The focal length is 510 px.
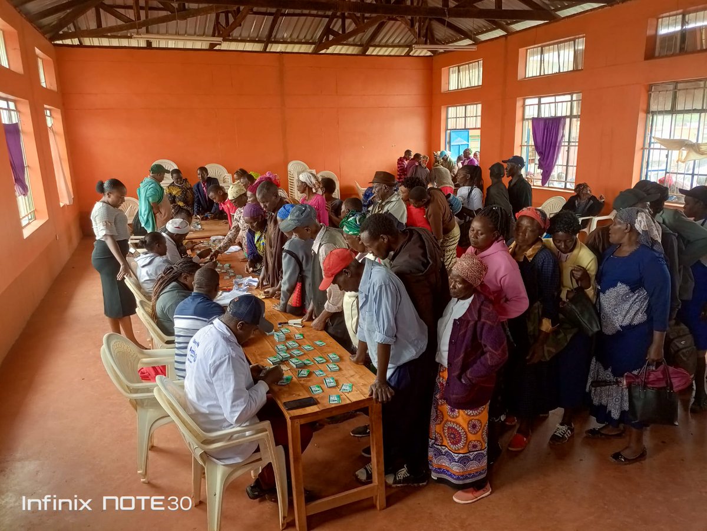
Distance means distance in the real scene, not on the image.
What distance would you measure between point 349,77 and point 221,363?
1214 centimetres

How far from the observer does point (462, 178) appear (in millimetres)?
6914

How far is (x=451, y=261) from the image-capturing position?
5.53 meters

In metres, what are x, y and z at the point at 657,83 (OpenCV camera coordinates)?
(5.00, -3.00, 8.37)

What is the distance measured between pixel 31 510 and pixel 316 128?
37.6ft

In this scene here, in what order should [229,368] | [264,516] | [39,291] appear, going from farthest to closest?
[39,291] > [264,516] > [229,368]

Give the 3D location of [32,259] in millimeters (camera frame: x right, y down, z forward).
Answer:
(-4383, -89, 6941)

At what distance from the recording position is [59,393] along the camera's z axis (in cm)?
464

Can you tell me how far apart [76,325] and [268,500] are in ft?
14.3

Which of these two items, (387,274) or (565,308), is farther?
(565,308)

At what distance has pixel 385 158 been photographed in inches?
564

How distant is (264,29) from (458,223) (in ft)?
26.8

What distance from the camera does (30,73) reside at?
8.21 m

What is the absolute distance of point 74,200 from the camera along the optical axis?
1123 centimetres

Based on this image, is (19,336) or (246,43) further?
(246,43)

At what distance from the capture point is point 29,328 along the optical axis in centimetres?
618

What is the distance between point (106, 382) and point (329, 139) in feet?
32.6

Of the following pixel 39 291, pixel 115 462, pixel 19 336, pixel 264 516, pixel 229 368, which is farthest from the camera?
pixel 39 291

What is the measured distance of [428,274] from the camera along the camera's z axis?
3.01 metres

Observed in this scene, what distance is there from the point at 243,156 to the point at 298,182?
7310mm

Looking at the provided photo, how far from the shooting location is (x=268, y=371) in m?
2.85

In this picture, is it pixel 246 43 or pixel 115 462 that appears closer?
pixel 115 462

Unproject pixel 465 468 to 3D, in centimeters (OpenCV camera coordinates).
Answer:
(67, 121, 304)
